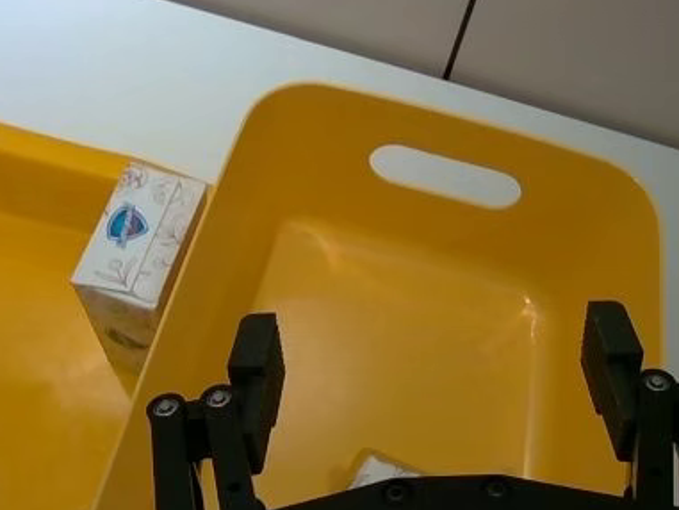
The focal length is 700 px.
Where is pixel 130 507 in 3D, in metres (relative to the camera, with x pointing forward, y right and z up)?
(0.253, -0.073, -0.089)

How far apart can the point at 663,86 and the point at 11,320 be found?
417 millimetres

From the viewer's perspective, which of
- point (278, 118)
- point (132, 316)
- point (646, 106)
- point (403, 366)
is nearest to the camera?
point (132, 316)

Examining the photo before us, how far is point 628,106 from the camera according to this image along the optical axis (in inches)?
18.68

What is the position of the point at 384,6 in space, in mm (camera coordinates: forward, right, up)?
(456, 30, 162)

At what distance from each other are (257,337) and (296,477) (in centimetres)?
20.8

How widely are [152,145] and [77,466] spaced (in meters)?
0.19

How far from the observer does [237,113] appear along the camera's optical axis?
1.488ft

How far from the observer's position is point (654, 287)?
0.30 metres

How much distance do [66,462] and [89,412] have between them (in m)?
0.03

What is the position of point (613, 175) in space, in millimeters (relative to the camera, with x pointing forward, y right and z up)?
(318, 129, 37)

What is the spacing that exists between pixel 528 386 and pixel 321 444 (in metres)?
0.12

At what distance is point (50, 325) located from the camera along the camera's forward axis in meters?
0.37

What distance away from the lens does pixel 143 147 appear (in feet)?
1.42

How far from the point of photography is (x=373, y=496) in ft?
0.40

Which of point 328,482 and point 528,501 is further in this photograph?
point 328,482

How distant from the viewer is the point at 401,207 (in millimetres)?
389

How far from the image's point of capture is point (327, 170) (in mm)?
374

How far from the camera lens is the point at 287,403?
0.38 meters

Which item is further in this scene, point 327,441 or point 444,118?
point 327,441

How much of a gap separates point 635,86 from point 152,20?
326mm

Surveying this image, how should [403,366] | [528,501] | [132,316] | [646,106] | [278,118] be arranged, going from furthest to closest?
[646,106] → [403,366] → [278,118] → [132,316] → [528,501]
